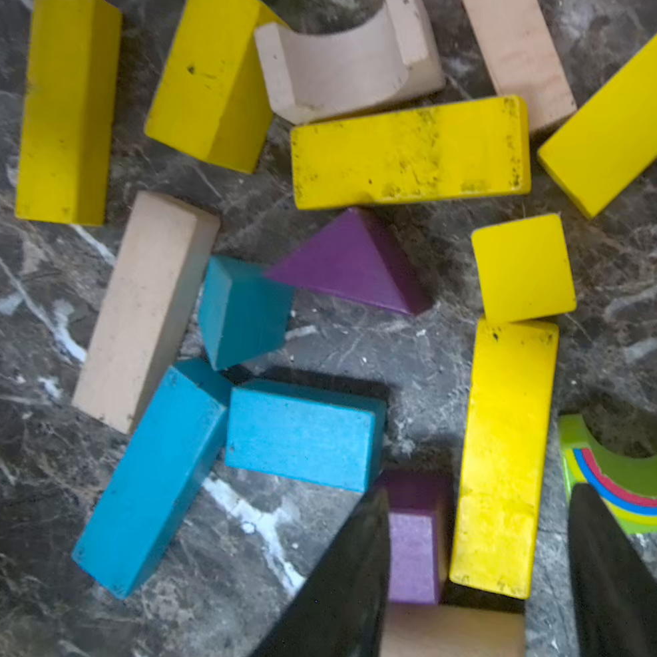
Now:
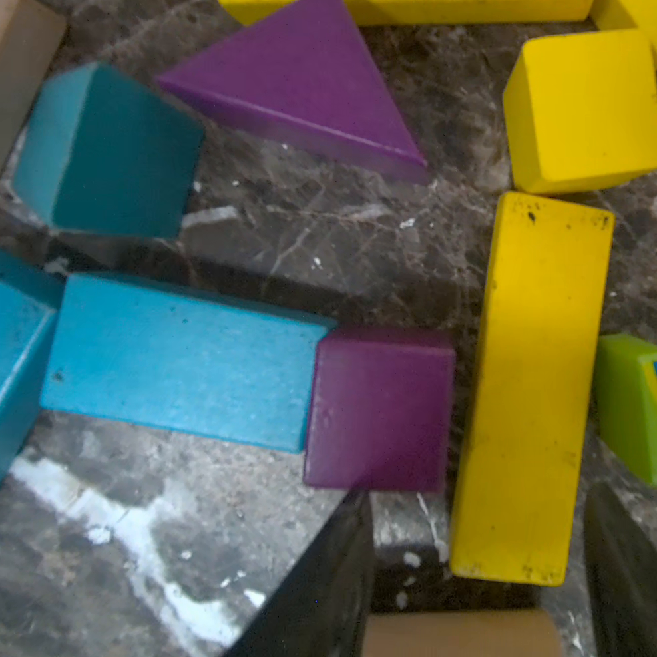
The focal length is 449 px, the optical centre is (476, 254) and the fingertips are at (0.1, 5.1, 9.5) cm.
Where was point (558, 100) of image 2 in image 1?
[495, 269]
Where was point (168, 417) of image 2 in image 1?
[290, 470]
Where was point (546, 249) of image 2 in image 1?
[507, 359]
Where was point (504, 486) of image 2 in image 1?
[483, 525]
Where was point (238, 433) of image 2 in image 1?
[328, 480]
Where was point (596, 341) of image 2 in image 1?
[547, 424]
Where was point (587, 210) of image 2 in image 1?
[535, 330]
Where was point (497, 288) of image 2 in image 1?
[474, 386]
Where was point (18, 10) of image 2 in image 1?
[197, 225]
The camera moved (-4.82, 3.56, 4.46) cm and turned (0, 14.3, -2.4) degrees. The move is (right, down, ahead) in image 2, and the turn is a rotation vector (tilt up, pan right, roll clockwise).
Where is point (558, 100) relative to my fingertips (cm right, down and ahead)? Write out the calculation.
In image 1: (495, 269)
Lens distortion: small
With the camera's turn undone = (495, 269) rotated by (0, -14.3, 2.4) degrees = (381, 268)
Disparity in x = 381 - 558 = -177 px
Pixels from centre = 381 - 476 = -95 px
Depth = (focal length * move right - pixels from centre * move ahead) / disparity = (449 * (-4.82) - (-95) * 4.46) / (-177) = (-2164.18 - (-423.7)) / (-177) = -1740.48 / (-177) = 9.8 cm
Right of the camera ≈ 1.8 cm
Down from the camera ≈ -3.1 cm
Offset = (right, down, depth) - fingertips = (1.8, -3.1, 9.8) - (0.1, 5.1, 9.5) = (1.7, -8.2, 0.3) cm
Is that point where the fingertips would close? no
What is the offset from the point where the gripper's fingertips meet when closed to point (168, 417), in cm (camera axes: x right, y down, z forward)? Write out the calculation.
In image 1: (290, 470)
Lens distortion: small, but non-square pixels can throw off triangulation
Depth by eye ≈ 10.3 cm
Right of the camera ≈ -7.1 cm
Down from the camera ≈ 3.5 cm
Offset = (right, down, depth) - fingertips = (-7.1, 3.5, 10.3) - (0.1, 5.1, 9.5) = (-7.2, -1.6, 0.8) cm
Is that point where the fingertips would close? no
